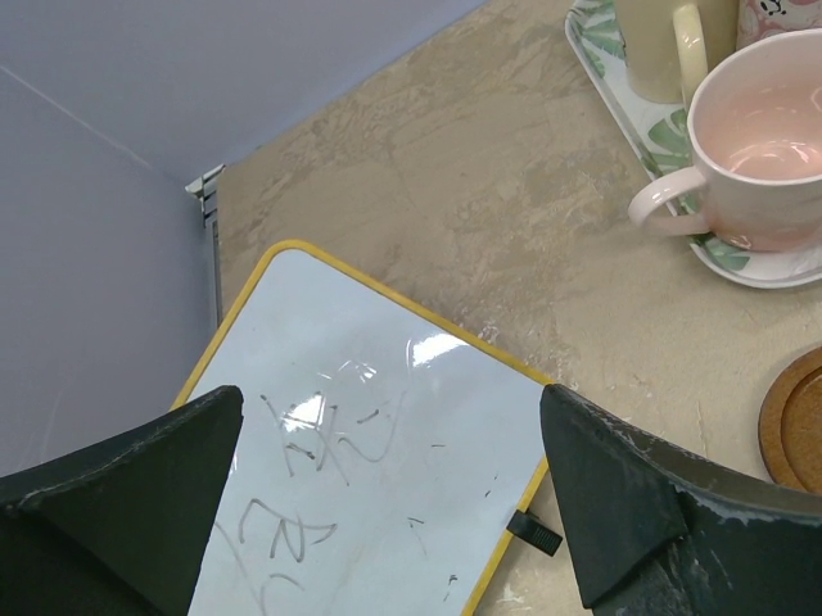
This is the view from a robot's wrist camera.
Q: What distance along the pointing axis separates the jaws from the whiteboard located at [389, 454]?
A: 5.5 centimeters
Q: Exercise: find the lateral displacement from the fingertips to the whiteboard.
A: 0.8 centimeters left
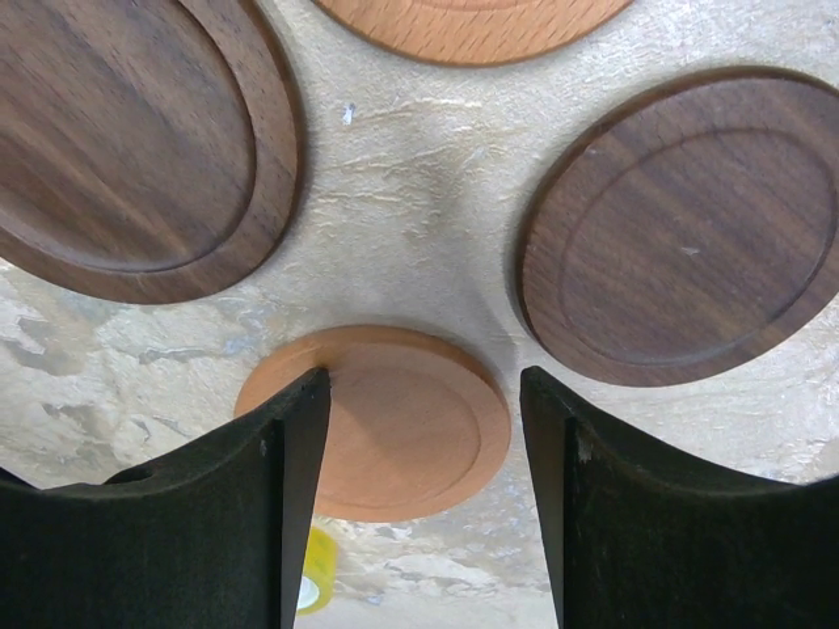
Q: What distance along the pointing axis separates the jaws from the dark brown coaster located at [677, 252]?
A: 1.4 centimeters
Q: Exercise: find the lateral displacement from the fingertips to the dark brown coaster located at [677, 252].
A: 6.5 centimeters right
